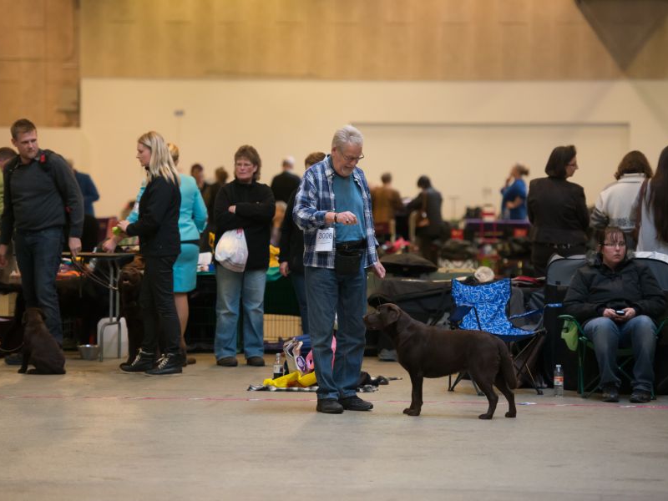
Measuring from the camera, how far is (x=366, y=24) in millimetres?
36001

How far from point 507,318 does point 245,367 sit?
2.57 meters

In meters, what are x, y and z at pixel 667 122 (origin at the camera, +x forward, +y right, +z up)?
(35.76, 5.60, 2.15)

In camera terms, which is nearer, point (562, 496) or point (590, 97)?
point (562, 496)

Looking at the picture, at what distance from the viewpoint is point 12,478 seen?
8.44m

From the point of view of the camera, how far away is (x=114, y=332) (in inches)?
661

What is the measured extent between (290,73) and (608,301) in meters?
23.4

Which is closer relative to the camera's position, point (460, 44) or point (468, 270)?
point (468, 270)

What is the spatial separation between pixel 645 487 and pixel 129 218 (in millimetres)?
7986

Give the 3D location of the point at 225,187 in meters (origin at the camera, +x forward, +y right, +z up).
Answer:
(15.96, -0.81, 0.47)

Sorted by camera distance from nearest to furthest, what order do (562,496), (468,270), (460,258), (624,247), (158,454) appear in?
(562,496)
(158,454)
(624,247)
(468,270)
(460,258)

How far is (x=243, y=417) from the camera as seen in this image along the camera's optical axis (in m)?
11.4

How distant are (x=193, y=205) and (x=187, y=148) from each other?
67.3ft

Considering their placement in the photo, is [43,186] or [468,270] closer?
[43,186]

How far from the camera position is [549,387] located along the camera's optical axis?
13985 millimetres

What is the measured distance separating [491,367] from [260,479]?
3304 mm

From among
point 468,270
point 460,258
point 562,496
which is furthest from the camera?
point 460,258

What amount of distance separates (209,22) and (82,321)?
18675 mm

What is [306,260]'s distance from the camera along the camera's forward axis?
11476 mm

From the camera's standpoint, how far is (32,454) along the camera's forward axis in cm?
935

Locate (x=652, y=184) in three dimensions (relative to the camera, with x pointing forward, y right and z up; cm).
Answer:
(1451, 217, 45)

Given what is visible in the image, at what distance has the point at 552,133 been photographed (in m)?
36.1

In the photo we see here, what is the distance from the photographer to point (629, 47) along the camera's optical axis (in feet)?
118
